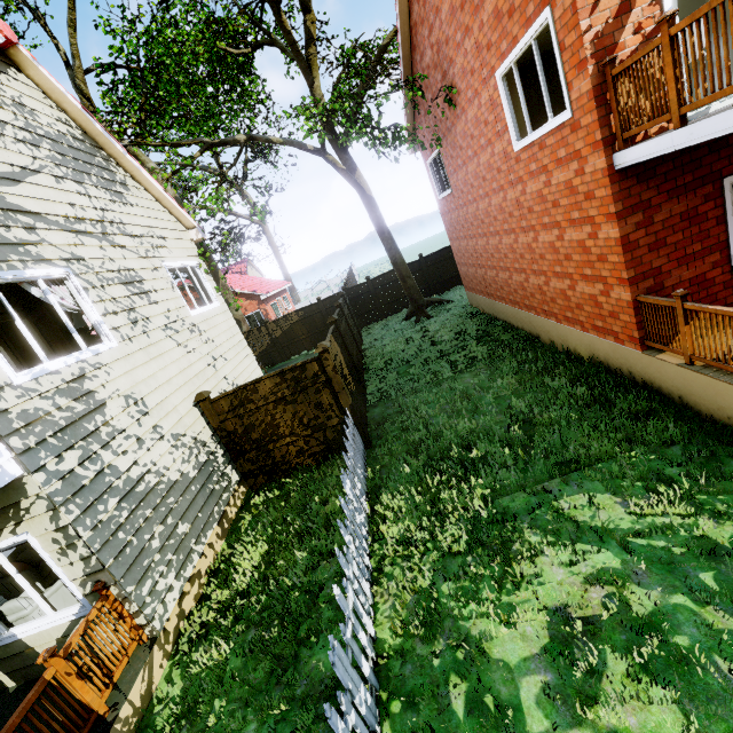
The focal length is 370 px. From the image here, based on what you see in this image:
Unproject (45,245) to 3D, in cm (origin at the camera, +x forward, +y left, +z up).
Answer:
(567, 497, 187)

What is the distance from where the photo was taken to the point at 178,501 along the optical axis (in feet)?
20.6

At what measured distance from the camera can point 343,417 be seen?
796 cm

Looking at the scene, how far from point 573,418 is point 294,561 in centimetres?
523

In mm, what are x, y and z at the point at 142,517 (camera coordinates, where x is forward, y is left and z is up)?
(5453, 3332, -2241)

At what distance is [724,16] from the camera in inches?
130

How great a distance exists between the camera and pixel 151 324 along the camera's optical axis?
747cm

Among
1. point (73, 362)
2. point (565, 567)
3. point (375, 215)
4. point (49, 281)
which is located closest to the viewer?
point (565, 567)

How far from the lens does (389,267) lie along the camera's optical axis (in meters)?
58.2

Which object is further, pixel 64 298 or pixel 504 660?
pixel 64 298

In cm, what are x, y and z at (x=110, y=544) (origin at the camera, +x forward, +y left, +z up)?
(481, 336, -234)

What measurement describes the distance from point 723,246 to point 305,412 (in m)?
7.61

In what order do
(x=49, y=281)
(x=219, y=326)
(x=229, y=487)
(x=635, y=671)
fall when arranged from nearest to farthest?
(x=635, y=671) < (x=49, y=281) < (x=229, y=487) < (x=219, y=326)

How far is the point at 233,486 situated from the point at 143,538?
2.73 metres

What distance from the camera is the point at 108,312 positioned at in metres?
6.41

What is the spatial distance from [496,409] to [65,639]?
7.77 meters

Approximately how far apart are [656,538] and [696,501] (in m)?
0.72

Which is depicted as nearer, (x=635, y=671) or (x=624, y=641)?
(x=635, y=671)

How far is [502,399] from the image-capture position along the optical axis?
25.7 ft

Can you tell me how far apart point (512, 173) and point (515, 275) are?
8.79 feet

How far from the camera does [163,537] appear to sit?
5.67 m

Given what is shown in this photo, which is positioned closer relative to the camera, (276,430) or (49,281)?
(49,281)

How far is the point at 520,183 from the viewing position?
7.55 meters
